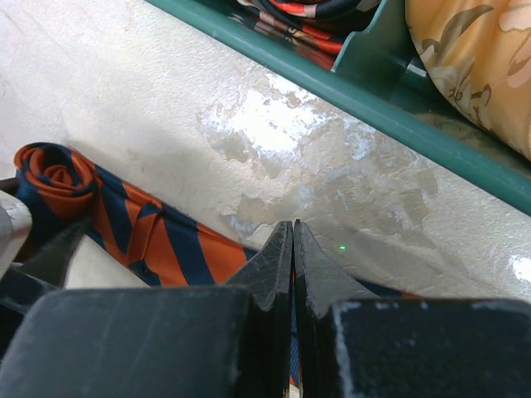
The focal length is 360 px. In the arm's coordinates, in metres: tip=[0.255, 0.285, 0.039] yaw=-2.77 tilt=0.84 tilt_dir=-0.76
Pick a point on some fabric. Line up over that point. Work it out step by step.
Fabric: pixel (493, 26)
Spot straight below the gripper: (317, 216)
Offset right in the picture ≈ 0.069 m
Offset up in the picture ≈ 0.067 m
Picture right, in the arm's axes = (cos(yaw), sin(yaw)) = (cos(-2.77), sin(-2.77)) = (-0.932, -0.363)
Picture up, in the arm's axes = (-sin(yaw), cos(yaw)) = (0.363, -0.932)
Move = offset right × picture right + offset up × picture up = 0.069 × (-0.932, -0.363) + 0.067 × (0.363, -0.932) = (-0.040, -0.087) m
New position = tip + move = (0.255, 0.285) + (-0.040, -0.087) = (0.215, 0.198) m
Distance to move = √((-0.040)² + (-0.087)²) = 0.096 m
Already lined up (within 0.02 m)? 0.096 ≥ 0.02, so no
